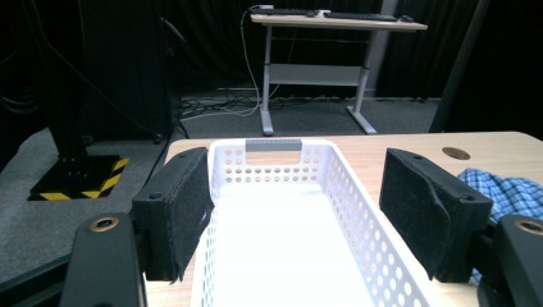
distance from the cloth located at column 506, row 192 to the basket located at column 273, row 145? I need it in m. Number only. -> 0.279
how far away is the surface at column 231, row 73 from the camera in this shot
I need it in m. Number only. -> 2.279
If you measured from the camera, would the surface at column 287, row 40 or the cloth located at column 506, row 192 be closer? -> cloth located at column 506, row 192
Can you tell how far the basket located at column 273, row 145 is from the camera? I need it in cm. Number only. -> 38.7
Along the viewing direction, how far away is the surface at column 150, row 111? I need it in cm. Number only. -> 163.5
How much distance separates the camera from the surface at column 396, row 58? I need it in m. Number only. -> 2.449
